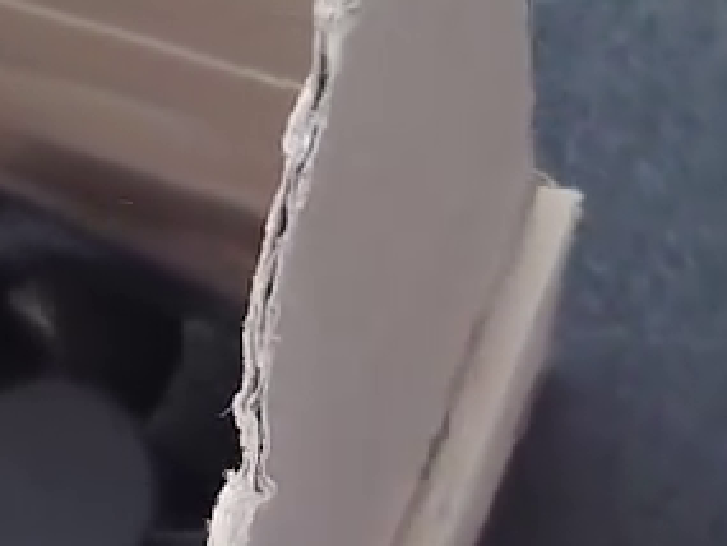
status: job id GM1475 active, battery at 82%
Prompt: How far is the point located at (39, 503) from where the picture was taken? Answer in inches.
Response: The camera is 9.6 in from the point located at (39, 503).

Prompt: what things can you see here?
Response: there's a grey sheet with a torn edge, a pale strip along its side, a shiny brown surface, some dark rounded shapes and a bluish background.

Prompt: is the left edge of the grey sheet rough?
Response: yes, its left edge is ragged and torn.

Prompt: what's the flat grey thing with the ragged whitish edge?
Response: it looks like a piece of torn cardboard.

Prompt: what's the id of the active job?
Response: the active job id is GM1475.

